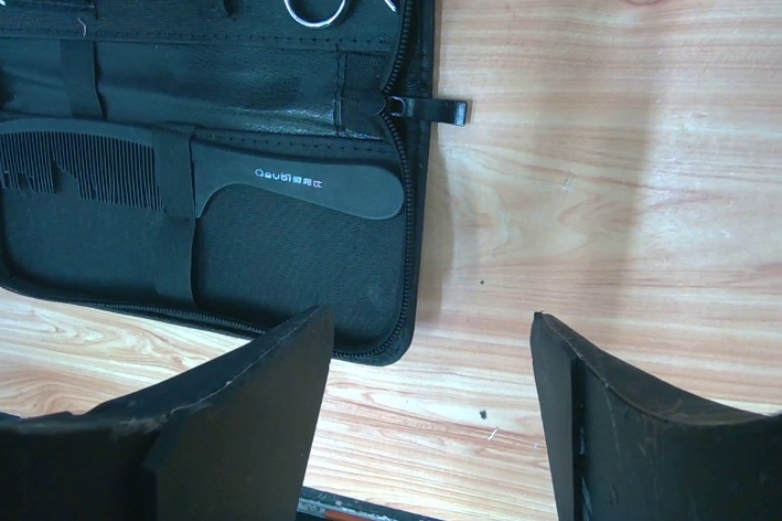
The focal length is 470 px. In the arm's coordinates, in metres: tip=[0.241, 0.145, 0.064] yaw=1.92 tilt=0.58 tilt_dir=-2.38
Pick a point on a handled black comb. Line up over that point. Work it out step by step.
Handled black comb: pixel (45, 149)
Spot straight below the gripper: (467, 262)
Offset right in the picture ≈ -0.197 m
Offset up in the picture ≈ 0.044 m
Picture right, in the arm's axes = (cos(yaw), sin(yaw)) = (cos(1.92), sin(1.92)) = (-0.342, 0.940)
Picture up, in the arm's axes = (-sin(yaw), cos(yaw)) = (-0.940, -0.342)
Move = offset right × picture right + offset up × picture up = -0.197 × (-0.342, 0.940) + 0.044 × (-0.940, -0.342) = (0.026, -0.200) m
New position = tip + move = (0.241, 0.145) + (0.026, -0.200) = (0.267, -0.055) m
Distance to move = √(0.026² + (-0.200)²) = 0.202 m
Lined up to begin with (within 0.02 m)? 0.202 ≥ 0.02, so no
